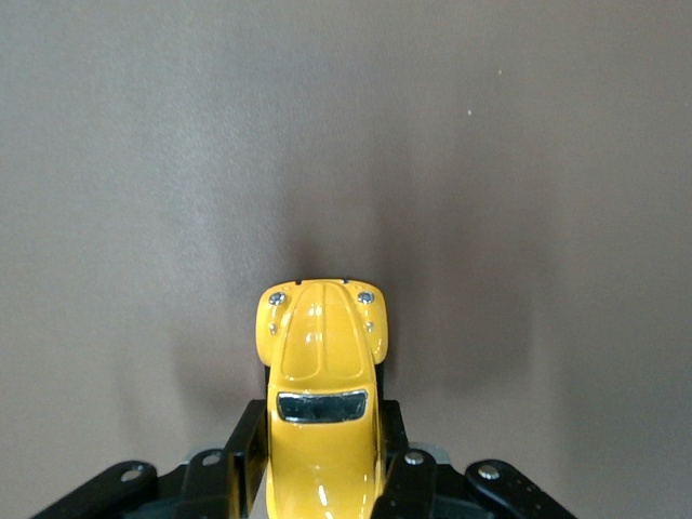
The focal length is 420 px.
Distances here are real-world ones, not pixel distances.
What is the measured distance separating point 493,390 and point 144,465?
130mm

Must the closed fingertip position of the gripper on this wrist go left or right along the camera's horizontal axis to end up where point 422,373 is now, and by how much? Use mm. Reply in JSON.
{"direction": "right", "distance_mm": 40}

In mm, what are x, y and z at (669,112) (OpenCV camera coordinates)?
(125, -59, 162)

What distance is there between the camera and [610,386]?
17.6cm

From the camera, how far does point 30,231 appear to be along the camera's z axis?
0.150 metres

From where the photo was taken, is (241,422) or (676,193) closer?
(241,422)

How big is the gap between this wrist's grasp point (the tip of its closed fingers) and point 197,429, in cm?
5.0

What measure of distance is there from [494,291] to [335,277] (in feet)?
0.209

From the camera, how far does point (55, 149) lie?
0.480 ft

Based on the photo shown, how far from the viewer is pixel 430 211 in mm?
161

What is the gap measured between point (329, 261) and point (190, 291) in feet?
0.175

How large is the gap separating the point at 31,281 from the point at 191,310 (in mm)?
58

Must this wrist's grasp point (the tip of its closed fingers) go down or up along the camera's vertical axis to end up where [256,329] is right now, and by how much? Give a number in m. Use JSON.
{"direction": "up", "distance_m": 0.040}

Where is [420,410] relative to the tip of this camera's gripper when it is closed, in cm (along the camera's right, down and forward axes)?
(3.9, -0.2, 0.7)

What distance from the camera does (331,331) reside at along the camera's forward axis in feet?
0.457

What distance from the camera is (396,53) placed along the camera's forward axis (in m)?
0.151

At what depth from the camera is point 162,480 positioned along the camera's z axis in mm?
115

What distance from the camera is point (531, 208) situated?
6.44 inches

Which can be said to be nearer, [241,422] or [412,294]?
[241,422]

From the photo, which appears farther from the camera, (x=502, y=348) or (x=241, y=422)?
(x=502, y=348)

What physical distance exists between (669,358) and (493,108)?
0.426ft

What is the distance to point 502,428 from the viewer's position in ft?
0.575

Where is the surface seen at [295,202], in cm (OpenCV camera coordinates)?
(-2.0, -2.3, 15.6)

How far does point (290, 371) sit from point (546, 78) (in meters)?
0.142

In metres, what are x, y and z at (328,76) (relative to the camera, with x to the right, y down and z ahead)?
(-0.008, -0.068, 0.150)
